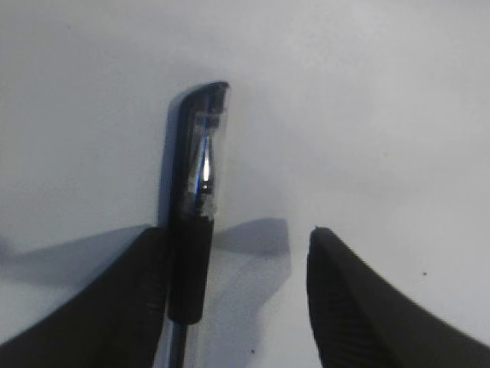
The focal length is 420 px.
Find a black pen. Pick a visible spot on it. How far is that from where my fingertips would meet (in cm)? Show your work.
Where the fingertips would meet: pixel (237, 259), depth ≈ 12.0 cm
Black pen: pixel (203, 113), depth ≈ 10.8 cm
Forward = object depth − fingertip depth = 10.8 − 12.0 = -1.2 cm
Right of the fingertips ≈ -0.9 cm
Down from the fingertips ≈ -4.1 cm
Straight-line distance = √(forward² + right² + down²) = √((-1.2)² + (-0.9)² + (-4.1)²) = 4.4 cm
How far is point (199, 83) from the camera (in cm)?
11.5
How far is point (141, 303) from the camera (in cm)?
9.3
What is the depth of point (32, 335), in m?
0.070
